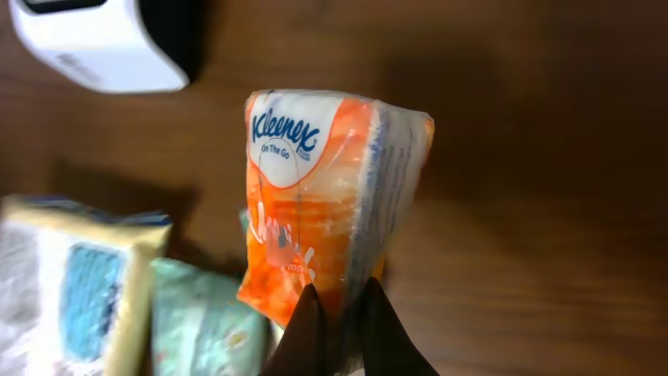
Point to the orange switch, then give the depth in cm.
orange switch not found
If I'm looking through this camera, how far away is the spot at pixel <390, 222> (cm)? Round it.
9 cm
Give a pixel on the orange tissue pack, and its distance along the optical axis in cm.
<324, 198>, 8 cm
